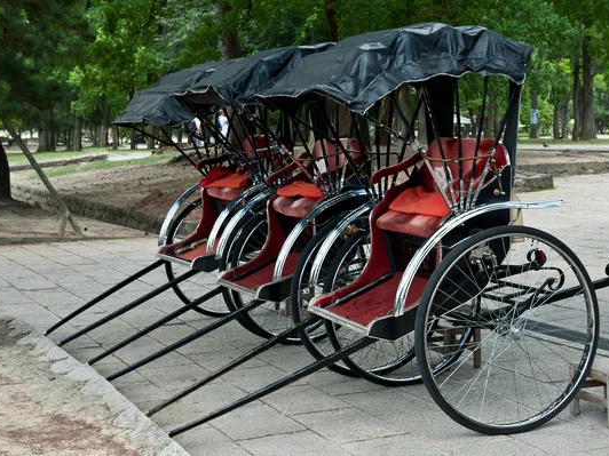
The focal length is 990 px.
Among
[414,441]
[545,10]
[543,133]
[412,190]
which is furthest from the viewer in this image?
[543,133]

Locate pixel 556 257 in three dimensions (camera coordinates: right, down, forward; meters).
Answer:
(2.33, 0.27, 9.08)

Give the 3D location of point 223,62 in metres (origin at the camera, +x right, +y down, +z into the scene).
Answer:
(-0.59, -1.21, 7.16)

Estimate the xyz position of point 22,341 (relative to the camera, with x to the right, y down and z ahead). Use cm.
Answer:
(-184, 74, 643)

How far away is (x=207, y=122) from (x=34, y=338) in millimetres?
2005

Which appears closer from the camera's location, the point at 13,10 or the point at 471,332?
the point at 471,332

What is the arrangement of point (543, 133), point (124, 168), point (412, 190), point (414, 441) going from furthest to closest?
point (543, 133) > point (124, 168) > point (412, 190) > point (414, 441)

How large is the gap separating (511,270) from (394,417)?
41.6 inches

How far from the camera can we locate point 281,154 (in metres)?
7.10

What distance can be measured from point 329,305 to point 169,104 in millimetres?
2617

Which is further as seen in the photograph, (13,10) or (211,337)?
(13,10)

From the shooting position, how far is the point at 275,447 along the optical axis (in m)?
4.40

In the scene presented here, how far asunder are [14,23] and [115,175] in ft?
28.3

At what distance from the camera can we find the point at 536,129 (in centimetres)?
4973

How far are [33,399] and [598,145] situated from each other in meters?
31.6

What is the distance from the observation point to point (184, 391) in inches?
187

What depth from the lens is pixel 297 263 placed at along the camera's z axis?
5774mm

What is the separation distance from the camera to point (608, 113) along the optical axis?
67.3 m

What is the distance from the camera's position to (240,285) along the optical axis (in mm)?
6131

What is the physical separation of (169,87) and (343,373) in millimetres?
2706

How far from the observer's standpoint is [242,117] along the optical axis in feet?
23.9

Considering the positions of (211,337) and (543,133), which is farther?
(543,133)

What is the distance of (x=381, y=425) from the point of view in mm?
4709
